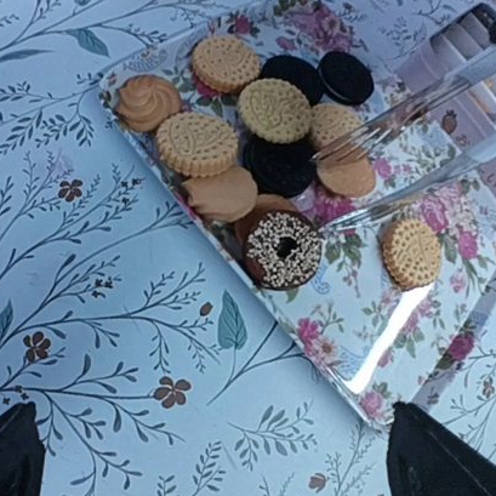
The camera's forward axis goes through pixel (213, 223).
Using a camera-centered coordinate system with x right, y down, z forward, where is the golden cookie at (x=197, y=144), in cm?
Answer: (-0.9, -4.4, 23.0)
